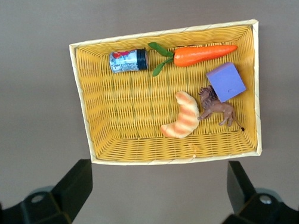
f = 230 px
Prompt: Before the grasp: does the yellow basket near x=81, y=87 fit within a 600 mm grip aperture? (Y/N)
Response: Y

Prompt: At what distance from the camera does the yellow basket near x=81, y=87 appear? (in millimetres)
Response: 504 mm

